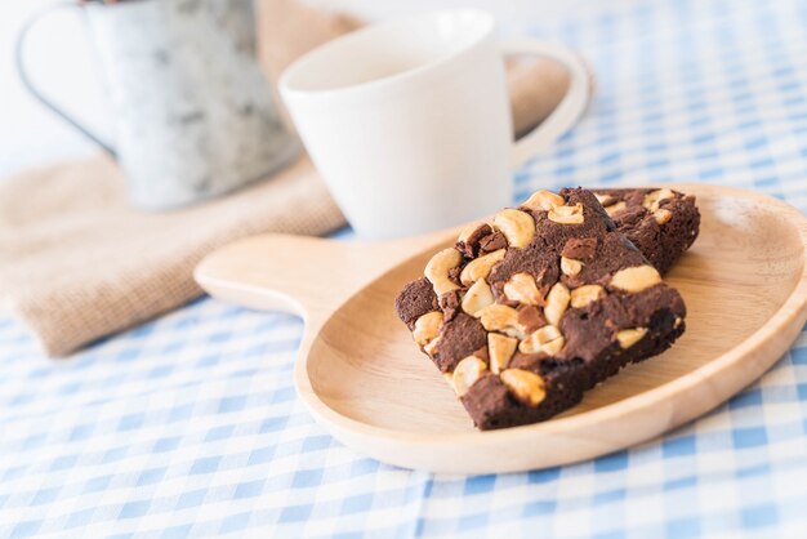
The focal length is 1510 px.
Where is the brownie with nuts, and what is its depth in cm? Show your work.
Pixel: (538, 307)
Edges: (417, 343), (659, 274)
Span in the image = sqrt((659 - 417)**2 + (343 - 274)**2) = 252 px
Real span ~ 7.3 cm
Depth = focal length * real span / span in the image = 1510 * 7.3 / 252 = 43.7 cm
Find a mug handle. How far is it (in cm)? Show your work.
Pixel: (562, 107)
Edges: (522, 164), (560, 45)
Span in the image = sqrt((560 - 522)**2 + (164 - 45)**2) = 125 px
Real span ~ 4.7 cm
Depth = focal length * real span / span in the image = 1510 * 4.7 / 125 = 56.8 cm
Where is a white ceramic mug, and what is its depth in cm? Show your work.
Pixel: (419, 119)
Edges: (301, 134), (587, 98)
Span in the image = sqrt((587 - 301)**2 + (134 - 98)**2) = 288 px
Real span ~ 10.5 cm
Depth = focal length * real span / span in the image = 1510 * 10.5 / 288 = 55.1 cm
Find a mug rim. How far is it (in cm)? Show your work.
Pixel: (369, 34)
Edges: (279, 83), (495, 21)
Span in the image = sqrt((495 - 279)**2 + (83 - 21)**2) = 225 px
Real span ~ 8.5 cm
Depth = focal length * real span / span in the image = 1510 * 8.5 / 225 = 57.0 cm
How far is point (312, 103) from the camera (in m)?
0.539
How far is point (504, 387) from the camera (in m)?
0.424
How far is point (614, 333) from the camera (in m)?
0.426
